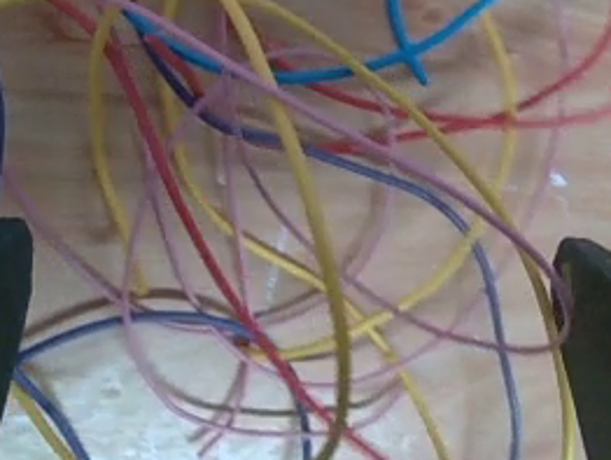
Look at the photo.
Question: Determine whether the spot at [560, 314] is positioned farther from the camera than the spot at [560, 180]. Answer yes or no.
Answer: no

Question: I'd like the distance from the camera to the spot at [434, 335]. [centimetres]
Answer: 20.4 cm

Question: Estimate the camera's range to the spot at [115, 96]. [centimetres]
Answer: 16.1 cm

